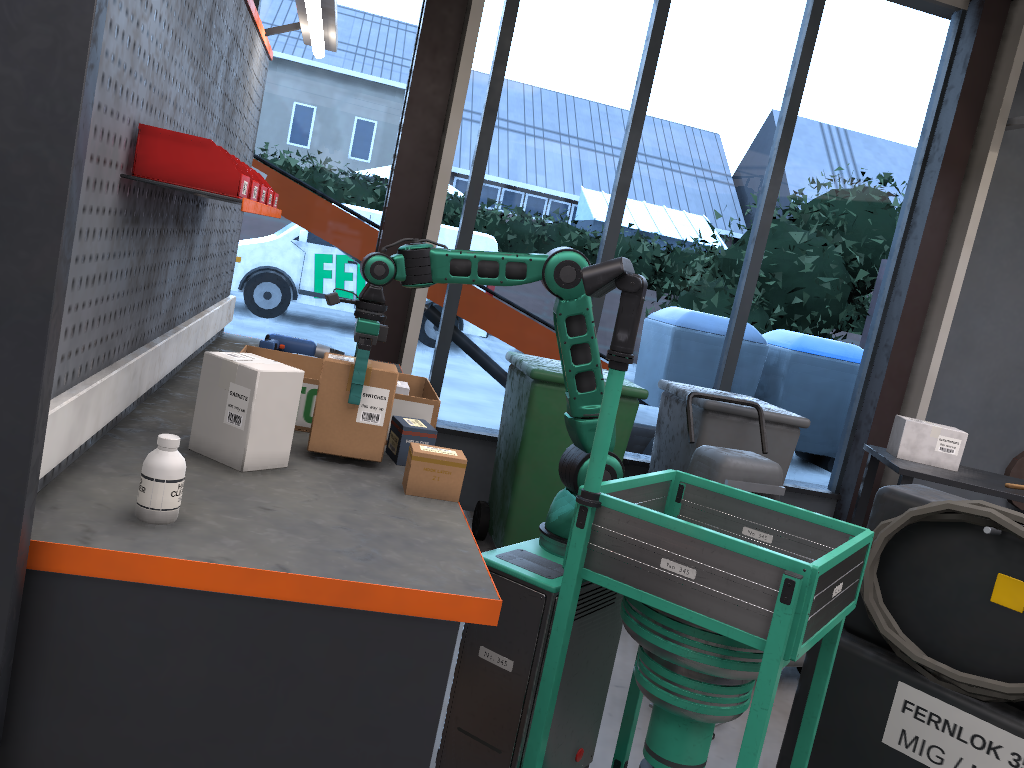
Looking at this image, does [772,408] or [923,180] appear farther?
[923,180]

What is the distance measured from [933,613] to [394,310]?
121.69 inches

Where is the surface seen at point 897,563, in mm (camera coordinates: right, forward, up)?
(959, 2217, -447)

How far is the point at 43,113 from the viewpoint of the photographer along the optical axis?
105.7 cm

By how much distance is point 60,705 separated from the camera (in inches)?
48.33

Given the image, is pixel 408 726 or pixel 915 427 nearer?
pixel 408 726

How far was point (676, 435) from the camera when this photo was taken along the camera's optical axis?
4444 millimetres

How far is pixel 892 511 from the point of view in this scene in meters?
2.232

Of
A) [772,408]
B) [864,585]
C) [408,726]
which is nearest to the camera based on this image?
[408,726]

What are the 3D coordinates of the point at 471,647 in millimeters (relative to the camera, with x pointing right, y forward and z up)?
(-86, 1900, -562)

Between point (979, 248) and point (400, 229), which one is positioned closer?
point (400, 229)

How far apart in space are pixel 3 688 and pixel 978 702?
1.962m

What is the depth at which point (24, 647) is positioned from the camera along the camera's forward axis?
3.955 feet

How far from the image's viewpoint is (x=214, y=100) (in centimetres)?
230.0

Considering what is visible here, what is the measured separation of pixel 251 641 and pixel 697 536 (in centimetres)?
77.7

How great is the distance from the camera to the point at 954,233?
5099 millimetres

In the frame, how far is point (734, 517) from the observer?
2013 mm

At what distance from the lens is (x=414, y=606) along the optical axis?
129.7 cm

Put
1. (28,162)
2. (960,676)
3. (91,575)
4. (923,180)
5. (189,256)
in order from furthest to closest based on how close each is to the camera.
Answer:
(923,180) > (189,256) > (960,676) > (91,575) > (28,162)

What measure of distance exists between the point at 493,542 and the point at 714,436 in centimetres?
123.9

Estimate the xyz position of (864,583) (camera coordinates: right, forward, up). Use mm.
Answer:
(869, 2198, -492)

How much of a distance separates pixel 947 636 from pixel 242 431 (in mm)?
1691

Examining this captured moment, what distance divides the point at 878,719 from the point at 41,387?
199.3 centimetres
